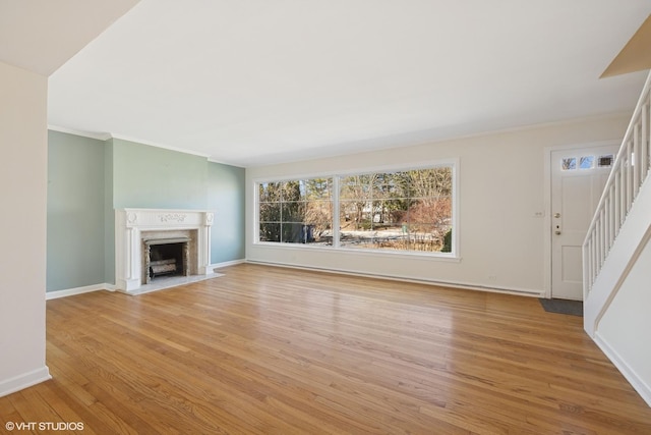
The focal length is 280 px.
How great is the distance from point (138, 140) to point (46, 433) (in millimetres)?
4348

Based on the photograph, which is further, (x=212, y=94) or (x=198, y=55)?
(x=212, y=94)

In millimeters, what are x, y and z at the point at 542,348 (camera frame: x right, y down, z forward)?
(1917, 1158, 2449)

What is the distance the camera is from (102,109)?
3385 millimetres

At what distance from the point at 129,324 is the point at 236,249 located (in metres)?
3.94

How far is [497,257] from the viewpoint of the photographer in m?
4.30

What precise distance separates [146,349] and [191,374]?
0.68m

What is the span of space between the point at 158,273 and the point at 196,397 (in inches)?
167

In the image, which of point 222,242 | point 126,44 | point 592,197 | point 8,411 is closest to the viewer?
point 8,411

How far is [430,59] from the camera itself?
2.32 m

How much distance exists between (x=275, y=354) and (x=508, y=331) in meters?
2.34

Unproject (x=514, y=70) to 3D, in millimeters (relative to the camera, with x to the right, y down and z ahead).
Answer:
(1691, -1313, 2486)

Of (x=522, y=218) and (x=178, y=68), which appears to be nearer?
(x=178, y=68)

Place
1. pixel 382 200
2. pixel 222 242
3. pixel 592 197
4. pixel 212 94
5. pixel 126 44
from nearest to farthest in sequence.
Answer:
1. pixel 126 44
2. pixel 212 94
3. pixel 592 197
4. pixel 382 200
5. pixel 222 242

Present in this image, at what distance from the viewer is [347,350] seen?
243 centimetres

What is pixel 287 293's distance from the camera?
4.26m

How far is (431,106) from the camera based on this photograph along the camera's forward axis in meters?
3.30

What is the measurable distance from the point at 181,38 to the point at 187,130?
96.3 inches

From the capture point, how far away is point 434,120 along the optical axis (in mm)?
3799

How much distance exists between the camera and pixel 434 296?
13.4 ft

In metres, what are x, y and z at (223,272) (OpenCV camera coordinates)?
(-2.15, 1.16, 5.84)

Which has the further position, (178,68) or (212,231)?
(212,231)

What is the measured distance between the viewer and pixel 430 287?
4613 mm
